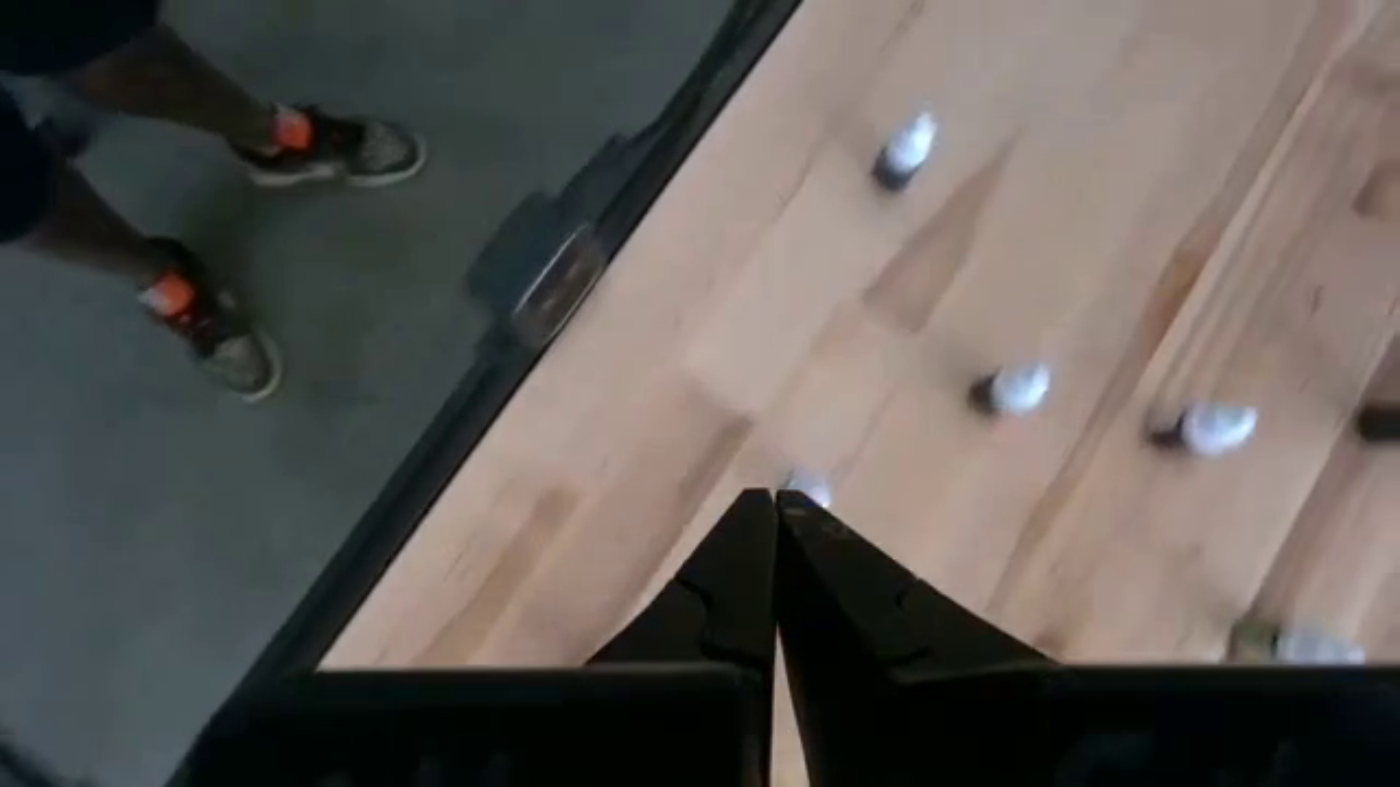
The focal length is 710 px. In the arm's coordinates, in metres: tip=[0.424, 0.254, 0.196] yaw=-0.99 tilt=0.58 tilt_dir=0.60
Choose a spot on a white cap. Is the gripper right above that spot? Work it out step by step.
White cap: at (1217, 425)
Going straight down, the gripper lands at: (738, 543)
Offset right in the picture: about 0.190 m
Offset up in the picture: about 0.045 m
Picture right, in the arm's axes = (cos(yaw), sin(yaw)) = (cos(-0.99), sin(-0.99)) = (0.549, -0.836)
Picture up, in the arm's axes = (-sin(yaw), cos(yaw)) = (0.836, 0.549)
Move = offset right * picture right + offset up * picture up = 0.190 * (0.549, -0.836) + 0.045 * (0.836, 0.549) = (0.142, -0.134) m
Target = tip + move = (0.424, 0.254) + (0.142, -0.134) = (0.566, 0.120) m
Length of the move = sqrt(0.142^2 + (-0.134)^2) = 0.195 m
Lined up (within 0.02 m)? 0.195 >= 0.02, so no
